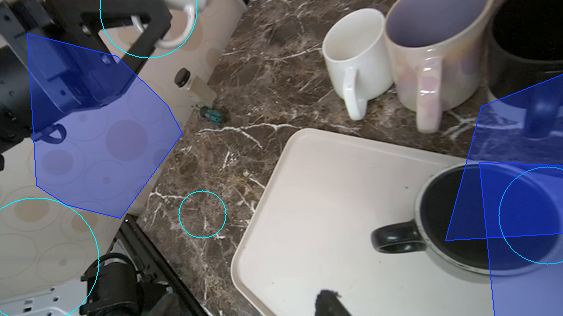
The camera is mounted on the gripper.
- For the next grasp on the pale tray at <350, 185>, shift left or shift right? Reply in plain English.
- Measured against the claw, the pale tray at <350, 185> lies right.
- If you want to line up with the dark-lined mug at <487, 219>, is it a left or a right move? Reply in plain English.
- In the photo, the dark-lined mug at <487, 219> is found to the right of the gripper.
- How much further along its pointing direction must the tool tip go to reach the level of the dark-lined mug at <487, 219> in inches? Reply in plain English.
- Along the gripper's pointing direction, the dark-lined mug at <487, 219> lies ahead of the fingertips by 2.9 in.
